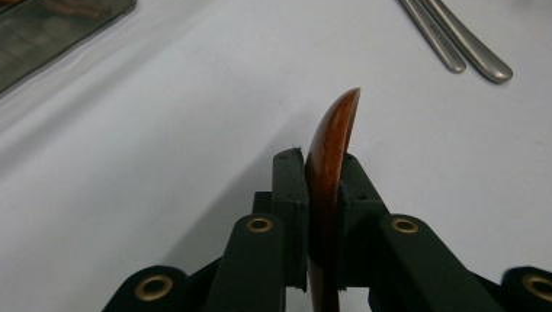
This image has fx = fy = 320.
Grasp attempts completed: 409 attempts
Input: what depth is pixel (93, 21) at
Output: ~0.163 metres
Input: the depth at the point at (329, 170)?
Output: ~0.088 metres
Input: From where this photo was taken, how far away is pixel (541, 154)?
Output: ~0.170 metres
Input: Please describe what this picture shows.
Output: A black gripper holds a glossy reddish-brown object edge-on above a white surface, with two metal utensil handles and part of a tray-like container visible in the upper corners.
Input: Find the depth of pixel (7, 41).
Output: ~0.134 metres
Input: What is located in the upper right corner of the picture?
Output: It is a pair of silver metal utensil handles.
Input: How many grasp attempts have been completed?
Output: A total of 409 grasp attempts have been completed.
